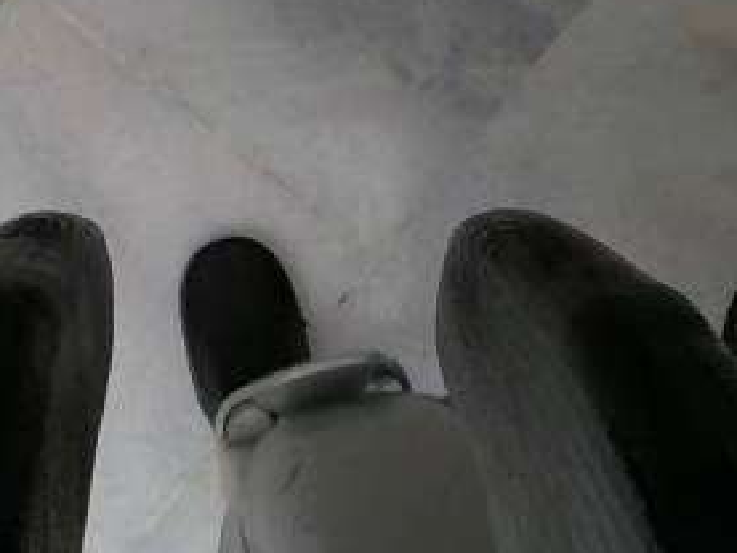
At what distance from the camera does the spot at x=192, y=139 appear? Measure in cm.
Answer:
66.2 cm
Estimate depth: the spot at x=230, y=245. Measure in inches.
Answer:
26.1 in
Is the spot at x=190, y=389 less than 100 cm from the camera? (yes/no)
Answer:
yes
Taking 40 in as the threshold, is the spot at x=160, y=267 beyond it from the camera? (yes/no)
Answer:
no
